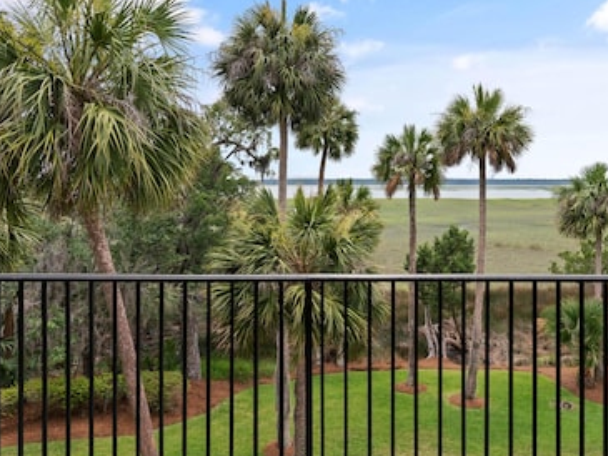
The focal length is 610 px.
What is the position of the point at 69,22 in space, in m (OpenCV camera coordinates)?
(-2.72, -2.40, 7.21)

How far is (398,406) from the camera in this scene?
699 inches

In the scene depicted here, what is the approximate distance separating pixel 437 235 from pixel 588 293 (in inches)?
229

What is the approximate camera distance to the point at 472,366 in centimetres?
1795

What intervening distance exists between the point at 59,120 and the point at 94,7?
1.39 meters

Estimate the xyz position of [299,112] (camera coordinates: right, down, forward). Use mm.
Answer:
(-117, -3100, 16228)

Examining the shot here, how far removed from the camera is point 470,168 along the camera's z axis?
16602 mm

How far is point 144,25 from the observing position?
732 cm

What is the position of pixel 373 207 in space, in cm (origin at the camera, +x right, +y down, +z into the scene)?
(152, -46, 1307)

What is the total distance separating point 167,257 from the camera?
16630 millimetres

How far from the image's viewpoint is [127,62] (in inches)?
285

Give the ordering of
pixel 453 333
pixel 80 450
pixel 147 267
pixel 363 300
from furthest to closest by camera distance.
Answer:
1. pixel 453 333
2. pixel 147 267
3. pixel 80 450
4. pixel 363 300

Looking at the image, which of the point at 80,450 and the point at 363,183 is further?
the point at 363,183

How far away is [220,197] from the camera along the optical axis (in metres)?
18.0

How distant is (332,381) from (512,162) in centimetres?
847

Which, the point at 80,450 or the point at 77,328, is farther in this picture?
the point at 77,328

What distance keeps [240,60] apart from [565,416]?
1409 centimetres

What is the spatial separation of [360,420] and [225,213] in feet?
21.9

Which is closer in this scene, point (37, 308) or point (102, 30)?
point (102, 30)

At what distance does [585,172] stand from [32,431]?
1711 centimetres

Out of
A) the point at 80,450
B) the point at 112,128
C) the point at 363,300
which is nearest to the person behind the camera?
the point at 112,128

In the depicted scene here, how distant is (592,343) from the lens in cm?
1627

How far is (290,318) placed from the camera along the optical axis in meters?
8.91
